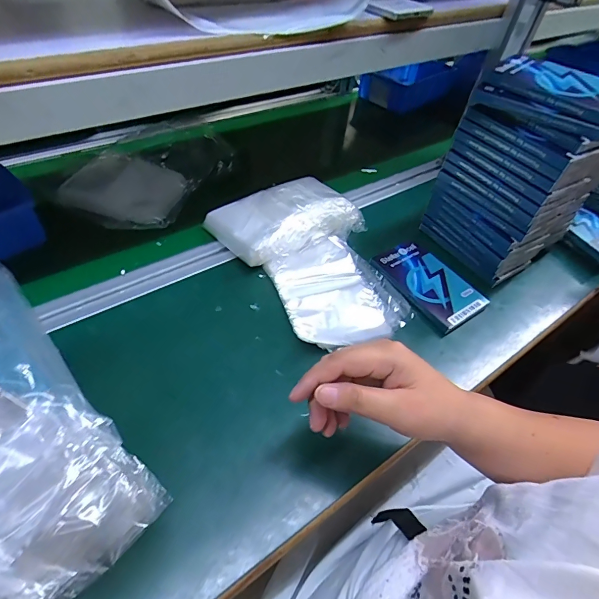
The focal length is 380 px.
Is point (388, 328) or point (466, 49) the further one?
point (466, 49)

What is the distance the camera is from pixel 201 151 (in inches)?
22.84

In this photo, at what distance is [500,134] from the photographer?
1.360 ft

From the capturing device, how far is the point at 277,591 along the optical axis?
15.03 inches

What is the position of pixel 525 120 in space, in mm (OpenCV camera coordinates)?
(233, -185, 396)

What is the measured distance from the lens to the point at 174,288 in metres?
0.449

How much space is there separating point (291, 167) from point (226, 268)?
1.587ft

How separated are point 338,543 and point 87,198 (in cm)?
52.9

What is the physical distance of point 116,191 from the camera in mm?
515

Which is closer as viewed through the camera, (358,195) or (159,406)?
(159,406)

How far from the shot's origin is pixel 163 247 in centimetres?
50.0

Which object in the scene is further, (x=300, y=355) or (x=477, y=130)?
(x=477, y=130)

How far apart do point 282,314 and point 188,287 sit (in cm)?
11.8

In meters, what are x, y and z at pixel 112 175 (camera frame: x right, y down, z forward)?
(-0.252, -0.167, 0.516)

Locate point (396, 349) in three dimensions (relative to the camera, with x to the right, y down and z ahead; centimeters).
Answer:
(6.9, 3.5, 27.2)

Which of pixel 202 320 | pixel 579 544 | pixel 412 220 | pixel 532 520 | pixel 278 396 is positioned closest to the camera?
pixel 579 544

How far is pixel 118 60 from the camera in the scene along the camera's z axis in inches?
12.36

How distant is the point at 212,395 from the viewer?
381 millimetres

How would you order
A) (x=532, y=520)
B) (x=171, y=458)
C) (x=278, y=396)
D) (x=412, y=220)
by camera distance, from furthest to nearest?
(x=412, y=220)
(x=278, y=396)
(x=171, y=458)
(x=532, y=520)

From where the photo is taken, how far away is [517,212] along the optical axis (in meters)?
0.429

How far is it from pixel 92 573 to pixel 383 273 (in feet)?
1.315

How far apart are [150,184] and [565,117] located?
484 mm

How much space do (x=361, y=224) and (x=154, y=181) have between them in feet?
0.964
